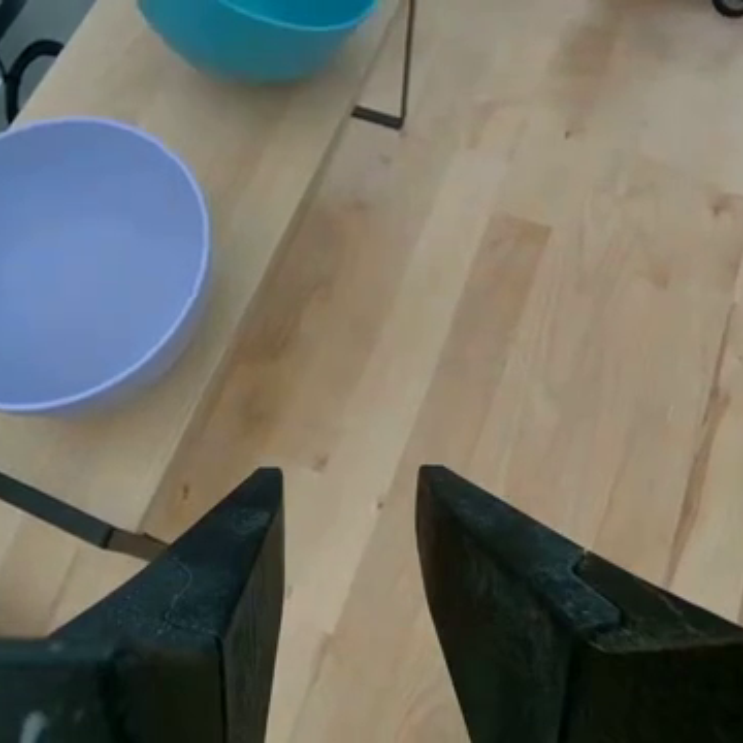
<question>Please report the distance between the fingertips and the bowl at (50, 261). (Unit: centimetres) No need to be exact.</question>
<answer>29</answer>
